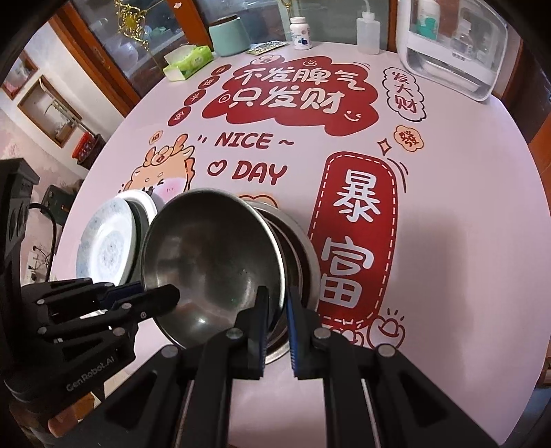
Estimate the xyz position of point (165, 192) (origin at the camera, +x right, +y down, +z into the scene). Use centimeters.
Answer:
(-17.3, -6.9, 28.9)

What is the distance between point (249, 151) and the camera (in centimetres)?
28.1

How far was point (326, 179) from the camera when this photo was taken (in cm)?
24.2

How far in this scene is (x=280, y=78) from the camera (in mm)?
342

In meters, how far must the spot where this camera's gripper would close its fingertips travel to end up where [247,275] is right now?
0.031

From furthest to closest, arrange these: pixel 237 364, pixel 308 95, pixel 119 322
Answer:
pixel 308 95 → pixel 119 322 → pixel 237 364

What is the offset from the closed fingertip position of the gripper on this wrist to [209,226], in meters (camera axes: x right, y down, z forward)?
(-0.051, -0.044, 0.022)

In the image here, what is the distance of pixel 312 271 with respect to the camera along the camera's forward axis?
157 millimetres

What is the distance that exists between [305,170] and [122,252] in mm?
284

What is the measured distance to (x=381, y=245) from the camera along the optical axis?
0.669 feet

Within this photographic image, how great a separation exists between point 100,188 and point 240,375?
1.690ft

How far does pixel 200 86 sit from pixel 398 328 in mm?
604

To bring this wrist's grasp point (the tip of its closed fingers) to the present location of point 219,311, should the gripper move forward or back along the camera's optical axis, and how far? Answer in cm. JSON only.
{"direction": "forward", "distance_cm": 2.0}

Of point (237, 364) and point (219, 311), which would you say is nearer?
point (237, 364)

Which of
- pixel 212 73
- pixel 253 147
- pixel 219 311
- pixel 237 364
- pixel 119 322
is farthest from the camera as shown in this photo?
pixel 212 73

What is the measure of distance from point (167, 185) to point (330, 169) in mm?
243

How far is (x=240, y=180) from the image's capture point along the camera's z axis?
10.44 inches

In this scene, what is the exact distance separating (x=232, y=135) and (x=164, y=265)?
0.239m

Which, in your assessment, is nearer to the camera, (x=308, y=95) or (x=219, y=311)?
(x=219, y=311)

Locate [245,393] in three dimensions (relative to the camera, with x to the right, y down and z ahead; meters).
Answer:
(-0.033, 0.167, 0.179)

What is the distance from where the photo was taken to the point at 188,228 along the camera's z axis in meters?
0.151

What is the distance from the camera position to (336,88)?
0.303 metres

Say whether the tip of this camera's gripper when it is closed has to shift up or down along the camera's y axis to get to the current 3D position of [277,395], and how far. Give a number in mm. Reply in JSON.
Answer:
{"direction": "down", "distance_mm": 127}

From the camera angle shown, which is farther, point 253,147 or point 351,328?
point 253,147

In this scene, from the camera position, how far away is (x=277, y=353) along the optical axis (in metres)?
0.145

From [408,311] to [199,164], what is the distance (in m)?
0.335

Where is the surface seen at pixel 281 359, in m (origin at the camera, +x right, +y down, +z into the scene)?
(0.005, 0.123, 0.186)
